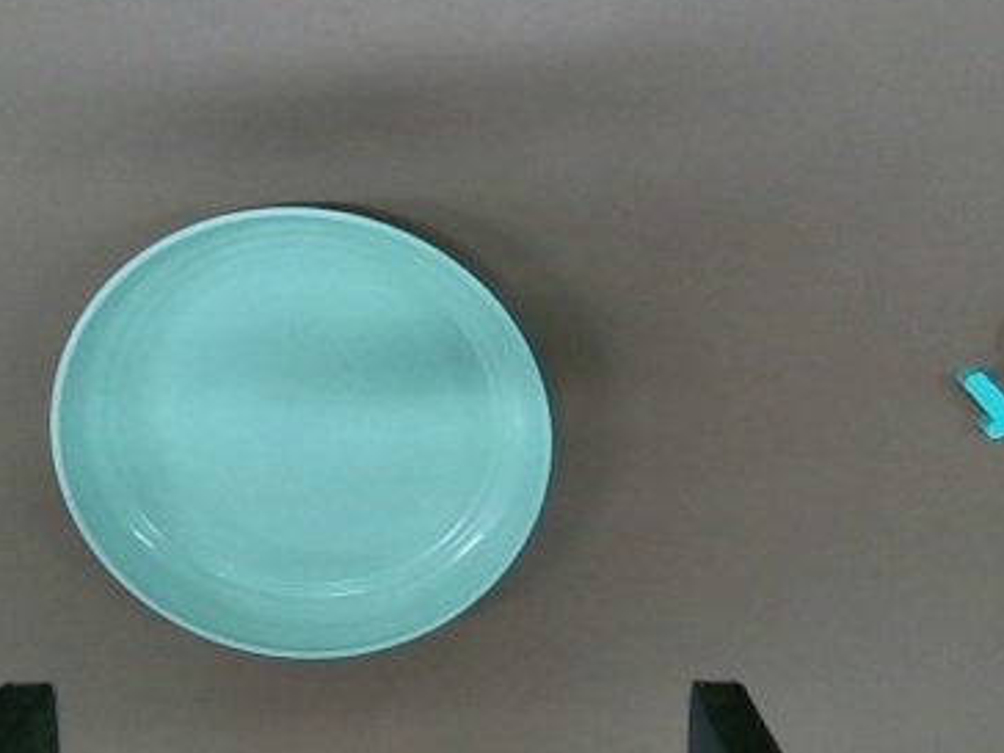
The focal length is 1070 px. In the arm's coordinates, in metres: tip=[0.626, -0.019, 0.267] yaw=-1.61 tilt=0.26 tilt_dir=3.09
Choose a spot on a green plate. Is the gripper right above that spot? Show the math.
Green plate: pixel (304, 431)
Going straight down, the gripper lands at: (417, 238)
Error right in the picture ≈ -0.050 m
Error up in the picture ≈ -0.088 m
Picture right, in the arm's axes = (cos(yaw), sin(yaw)) = (cos(-1.61), sin(-1.61)) = (-0.039, -0.999)
Picture up, in the arm's axes = (-sin(yaw), cos(yaw)) = (0.999, -0.039)
Move = error right × picture right + error up × picture up = -0.050 × (-0.039, -0.999) + (-0.088) × (0.999, -0.039) = (-0.086, 0.053) m
Target = tip + move = (0.626, -0.019) + (-0.086, 0.053) = (0.540, 0.034) m
Length of the move = √((-0.086)² + 0.053²) = 0.101 m
Lined up (within 0.02 m)? 0.101 ≥ 0.02, so no
